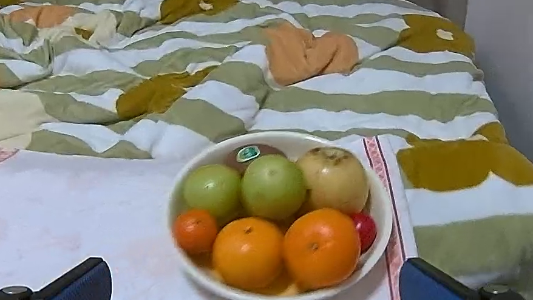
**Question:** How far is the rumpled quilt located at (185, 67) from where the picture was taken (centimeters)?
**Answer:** Approximately 98.8 cm.

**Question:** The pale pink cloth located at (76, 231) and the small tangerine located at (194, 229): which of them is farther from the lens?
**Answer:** The pale pink cloth.

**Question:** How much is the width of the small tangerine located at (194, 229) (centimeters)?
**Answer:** Approximately 3.7 cm.

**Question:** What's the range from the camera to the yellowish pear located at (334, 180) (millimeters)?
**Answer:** Approximately 379 mm.

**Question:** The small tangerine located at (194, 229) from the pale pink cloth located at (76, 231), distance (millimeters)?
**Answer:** Approximately 141 mm.

